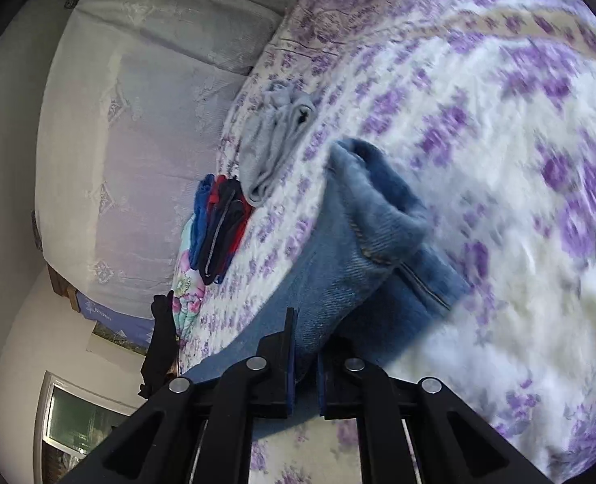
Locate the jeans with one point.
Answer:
(345,260)

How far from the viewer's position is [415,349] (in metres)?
0.10

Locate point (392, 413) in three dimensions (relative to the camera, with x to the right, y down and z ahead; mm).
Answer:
(25, 45, 52)

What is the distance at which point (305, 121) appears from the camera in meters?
0.40

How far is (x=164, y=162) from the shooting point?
2.796 ft

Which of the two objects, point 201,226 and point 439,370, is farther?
point 201,226

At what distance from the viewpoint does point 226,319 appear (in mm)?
468

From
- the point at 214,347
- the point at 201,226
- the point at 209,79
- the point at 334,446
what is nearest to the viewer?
the point at 334,446

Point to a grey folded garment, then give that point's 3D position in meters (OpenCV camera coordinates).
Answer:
(276,146), at (-0.040, -0.174, 0.432)

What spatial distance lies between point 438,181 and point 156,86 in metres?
0.93

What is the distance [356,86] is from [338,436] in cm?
37.7

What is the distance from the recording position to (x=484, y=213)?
88mm

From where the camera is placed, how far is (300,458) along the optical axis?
14.1 cm

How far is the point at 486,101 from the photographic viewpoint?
3.76 inches

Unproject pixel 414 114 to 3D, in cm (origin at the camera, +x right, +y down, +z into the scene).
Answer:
(8.8, -9.9, 15.8)

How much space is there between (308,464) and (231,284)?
0.42 m

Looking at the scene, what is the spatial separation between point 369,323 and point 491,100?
14.2 centimetres

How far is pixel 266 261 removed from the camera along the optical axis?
0.36 m

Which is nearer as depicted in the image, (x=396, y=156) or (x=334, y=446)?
(x=334, y=446)
